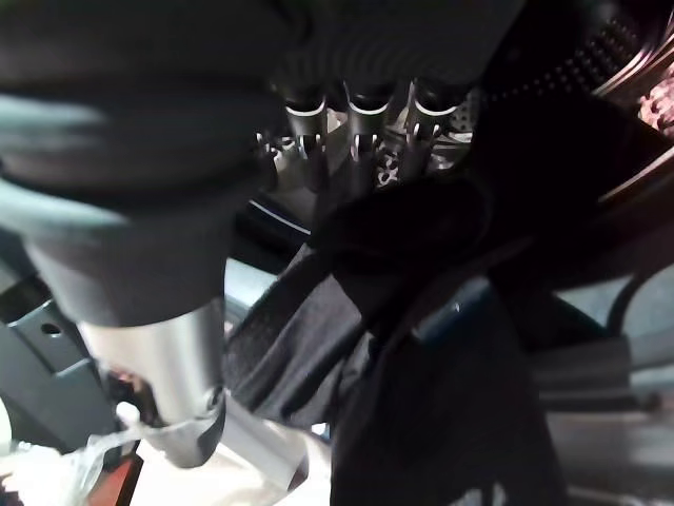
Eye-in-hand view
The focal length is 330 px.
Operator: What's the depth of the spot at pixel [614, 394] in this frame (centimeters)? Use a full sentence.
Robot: Seen from the camera, the spot at pixel [614, 394] lies at a depth of 11.9 centimeters.
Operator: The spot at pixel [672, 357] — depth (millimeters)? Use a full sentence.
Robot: The z-distance from the camera to the spot at pixel [672, 357] is 112 millimeters.
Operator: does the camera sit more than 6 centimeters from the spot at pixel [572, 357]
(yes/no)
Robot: yes
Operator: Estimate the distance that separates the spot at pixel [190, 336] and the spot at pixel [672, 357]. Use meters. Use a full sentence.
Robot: The distance separating the spot at pixel [190, 336] and the spot at pixel [672, 357] is roughly 0.155 meters.
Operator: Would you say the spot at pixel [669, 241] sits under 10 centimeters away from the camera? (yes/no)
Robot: no
